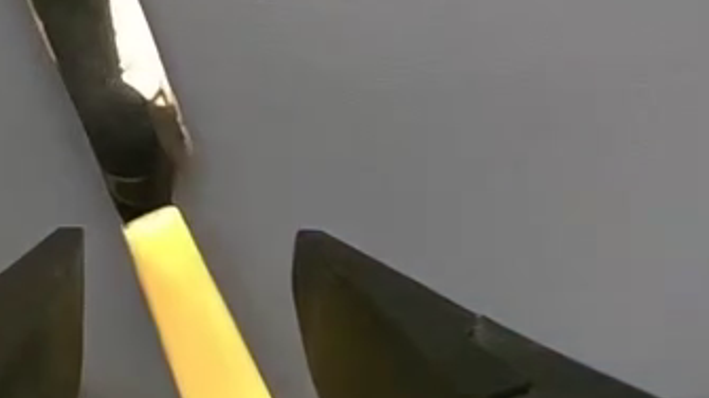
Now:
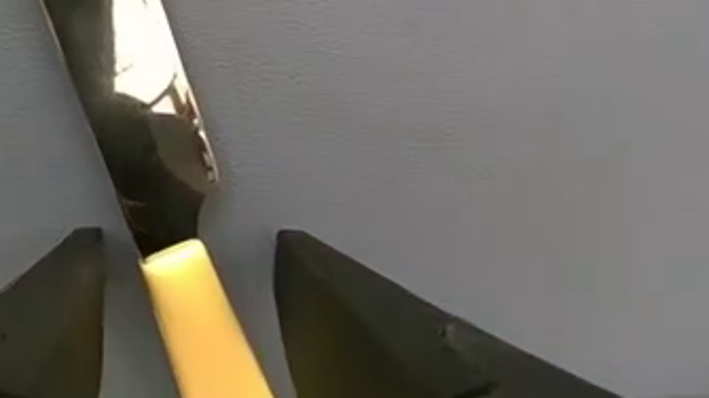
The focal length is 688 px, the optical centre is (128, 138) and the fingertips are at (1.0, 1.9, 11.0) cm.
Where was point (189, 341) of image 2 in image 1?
[172, 310]
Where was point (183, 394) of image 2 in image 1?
[171, 366]
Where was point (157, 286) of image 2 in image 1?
[139, 252]
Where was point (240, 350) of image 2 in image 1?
[223, 321]
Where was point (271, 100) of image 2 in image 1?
[243, 77]
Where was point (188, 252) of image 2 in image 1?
[166, 219]
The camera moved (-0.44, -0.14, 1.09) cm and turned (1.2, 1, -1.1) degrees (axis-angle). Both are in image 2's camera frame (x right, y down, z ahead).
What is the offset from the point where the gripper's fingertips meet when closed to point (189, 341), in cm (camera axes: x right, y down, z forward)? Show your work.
Same point in image 1: (172, 310)
Lens distortion: small
Without the rotation = (172, 310) rotated by (-1.2, -1, 1.1) degrees = (157, 326)
Shift in x = 157 - 189 = -32 px
Pixels from centre = 157 - 128 = 29 px
Depth = (focal length * move right - pixels from centre * move ahead) / shift = (688 * (-0.44) - 29 * 1.09) / (-32) = (-302.72 - 31.61) / (-32) = -334.33 / (-32) = 10.4 cm
Right of the camera = (x - centre x) * depth / focal length = (189 - 128) * 10.4 / 688 = 0.9 cm
Down from the camera = (y - centre y) * depth / focal length = (341 - 138) * 10.4 / 688 = 3.1 cm
Offset = (right, down, depth) - fingertips = (0.9, 3.1, 10.4) - (1.0, 1.9, 11.0) = (-0.1, 1.2, -0.6) cm
Between the fingers? yes
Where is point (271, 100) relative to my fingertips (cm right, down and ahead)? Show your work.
Same point in image 1: (243, 77)
Lens distortion: small
Without the rotation = (243, 77) rotated by (-1.2, -1, 1.1) degrees = (232, 94)
Shift in x = 232 - 271 = -39 px
Pixels from centre = 232 - 128 = 104 px
Depth = (focal length * move right - pixels from centre * move ahead) / shift = (688 * (-0.44) - 104 * 1.09) / (-39) = (-302.72 - 113.36) / (-39) = -416.08 / (-39) = 10.7 cm
Right of the camera = (x - centre x) * depth / focal length = (271 - 128) * 10.7 / 688 = 2.2 cm
Down from the camera = (y - centre y) * depth / focal length = (100 - 138) * 10.7 / 688 = -0.6 cm
Offset = (right, down, depth) - fingertips = (2.2, -0.6, 10.7) - (1.0, 1.9, 11.0) = (1.2, -2.5, -0.3) cm
Between the fingers? no
